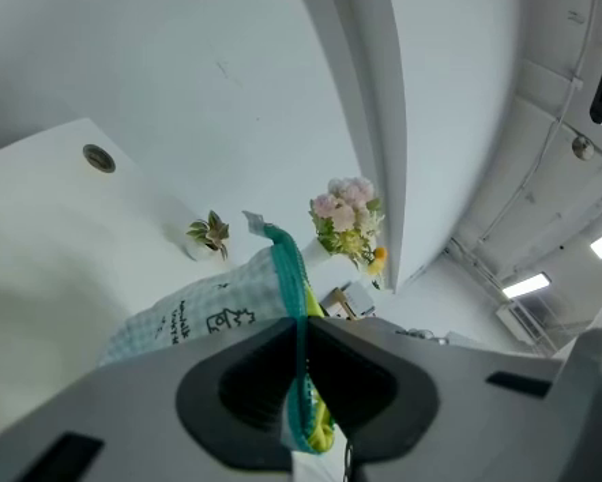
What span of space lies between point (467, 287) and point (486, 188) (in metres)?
2.721

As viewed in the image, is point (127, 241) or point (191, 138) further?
point (191, 138)

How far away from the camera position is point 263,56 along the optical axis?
39.7cm

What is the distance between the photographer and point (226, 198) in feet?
2.200

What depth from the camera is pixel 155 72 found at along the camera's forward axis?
0.310 m

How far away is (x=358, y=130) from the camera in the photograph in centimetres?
73.2

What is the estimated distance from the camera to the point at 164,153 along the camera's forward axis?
0.455 metres

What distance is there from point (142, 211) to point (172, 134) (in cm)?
27.1

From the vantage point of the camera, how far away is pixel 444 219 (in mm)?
2140

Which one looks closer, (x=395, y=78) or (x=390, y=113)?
(x=395, y=78)

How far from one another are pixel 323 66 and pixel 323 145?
0.915ft

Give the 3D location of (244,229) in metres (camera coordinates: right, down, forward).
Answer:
(-0.232, -0.046, 0.824)

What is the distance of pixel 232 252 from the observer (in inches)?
21.00

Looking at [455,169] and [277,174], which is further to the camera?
[455,169]

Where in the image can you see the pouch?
(202, 315)

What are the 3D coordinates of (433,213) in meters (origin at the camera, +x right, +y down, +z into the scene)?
(1.181, -0.229, 1.632)

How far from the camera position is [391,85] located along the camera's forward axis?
0.521 m

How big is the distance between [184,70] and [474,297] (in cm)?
561.2
